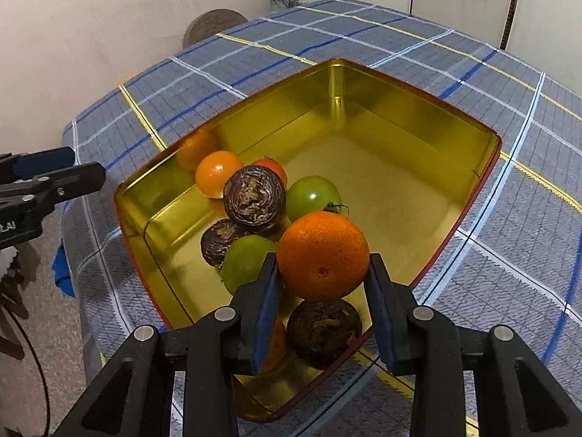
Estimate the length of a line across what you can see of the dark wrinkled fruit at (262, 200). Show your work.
Actual size ≈ 3.8 cm
Endpoints: (223, 191), (284, 206)
Apparent size = sqrt((284 - 223)^2 + (206 - 191)^2) = 63 px
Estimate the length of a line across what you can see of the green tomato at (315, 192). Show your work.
Actual size ≈ 3.2 cm
Endpoints: (286, 204), (334, 185)
Apparent size = sqrt((334 - 286)^2 + (204 - 185)^2) = 52 px
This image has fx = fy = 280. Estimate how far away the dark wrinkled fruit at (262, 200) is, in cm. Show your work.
Distance from the camera = focal length * actual size / apparent size = 280 * 3.8 / 63 = 16.9 cm
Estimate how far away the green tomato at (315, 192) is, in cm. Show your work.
Distance from the camera = focal length * actual size / apparent size = 280 * 3.2 / 52 = 17.2 cm
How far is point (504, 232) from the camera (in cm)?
17.6
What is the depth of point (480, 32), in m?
0.681
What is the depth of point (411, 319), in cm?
7.3
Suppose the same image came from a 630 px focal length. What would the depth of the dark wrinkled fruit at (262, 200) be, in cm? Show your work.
Distance from the camera = focal length * actual size / apparent size = 630 * 3.8 / 63 = 38.0 cm
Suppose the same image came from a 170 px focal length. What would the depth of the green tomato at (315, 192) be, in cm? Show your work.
Distance from the camera = focal length * actual size / apparent size = 170 * 3.2 / 52 = 10.5 cm
